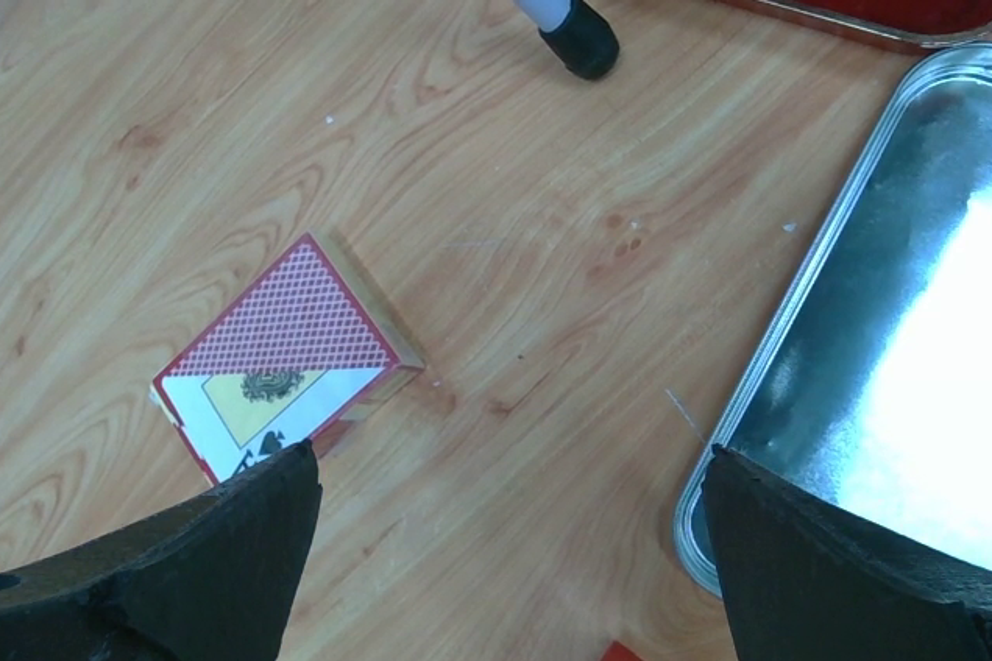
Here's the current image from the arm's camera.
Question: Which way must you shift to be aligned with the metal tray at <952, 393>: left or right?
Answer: Right

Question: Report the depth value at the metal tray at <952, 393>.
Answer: 20.3 cm

